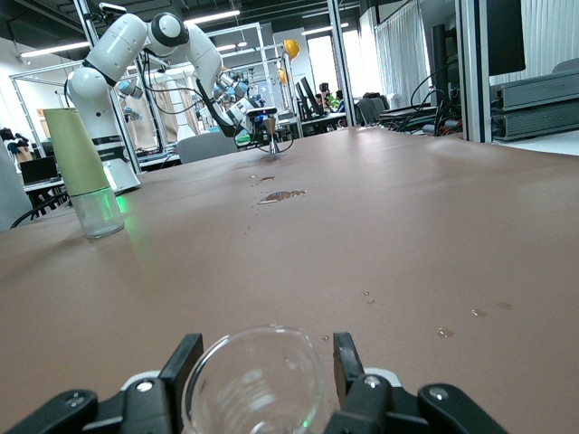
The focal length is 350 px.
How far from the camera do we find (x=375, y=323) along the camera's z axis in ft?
0.786

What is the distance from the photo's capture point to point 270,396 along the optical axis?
17.9cm

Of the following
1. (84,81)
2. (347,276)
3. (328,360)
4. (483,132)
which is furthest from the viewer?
(84,81)

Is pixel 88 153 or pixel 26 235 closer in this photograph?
pixel 88 153

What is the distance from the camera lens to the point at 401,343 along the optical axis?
21.6 centimetres

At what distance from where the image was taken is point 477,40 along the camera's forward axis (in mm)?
658

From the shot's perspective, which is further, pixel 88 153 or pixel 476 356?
pixel 88 153

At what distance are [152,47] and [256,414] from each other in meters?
1.287

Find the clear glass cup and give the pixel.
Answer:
(258, 381)

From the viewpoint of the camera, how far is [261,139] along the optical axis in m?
1.213

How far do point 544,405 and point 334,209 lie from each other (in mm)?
373

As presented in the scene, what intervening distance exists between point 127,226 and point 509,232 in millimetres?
644

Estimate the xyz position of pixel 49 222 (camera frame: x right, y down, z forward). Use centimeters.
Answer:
(-62.8, 1.2, 89.9)

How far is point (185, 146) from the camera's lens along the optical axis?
8.680 feet

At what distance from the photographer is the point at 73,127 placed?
0.596 meters

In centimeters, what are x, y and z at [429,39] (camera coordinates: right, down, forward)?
(52.0, -67.8, 131.4)

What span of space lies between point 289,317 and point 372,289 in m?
0.071

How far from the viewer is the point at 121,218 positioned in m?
0.682
